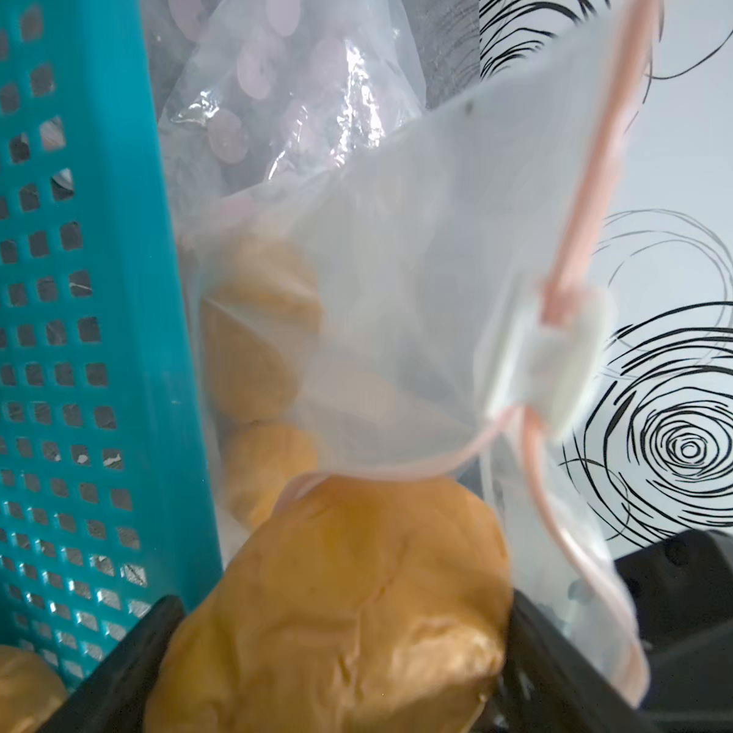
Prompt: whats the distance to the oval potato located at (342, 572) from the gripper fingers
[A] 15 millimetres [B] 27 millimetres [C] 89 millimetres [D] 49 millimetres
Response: B

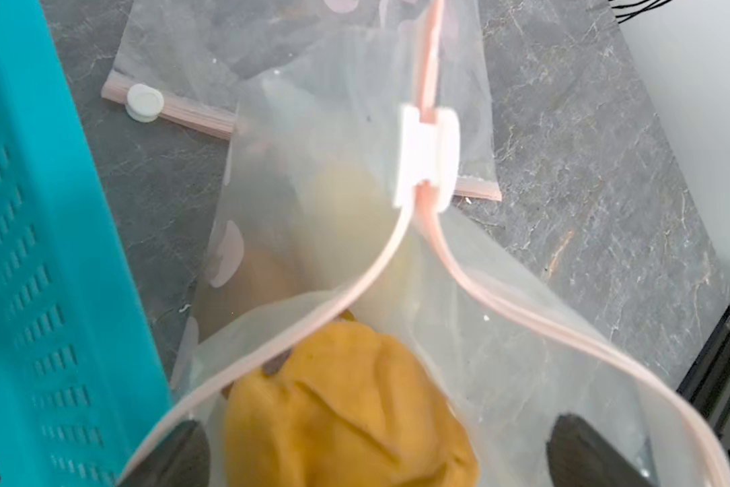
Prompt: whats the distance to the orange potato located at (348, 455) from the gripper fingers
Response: 12 millimetres

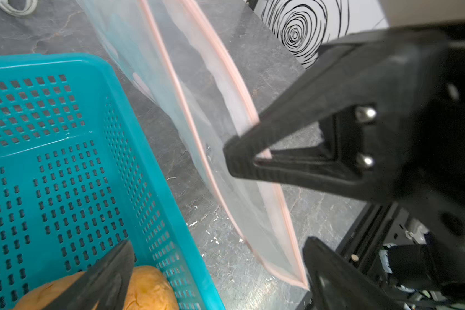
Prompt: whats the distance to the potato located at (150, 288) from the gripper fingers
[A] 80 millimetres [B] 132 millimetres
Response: B

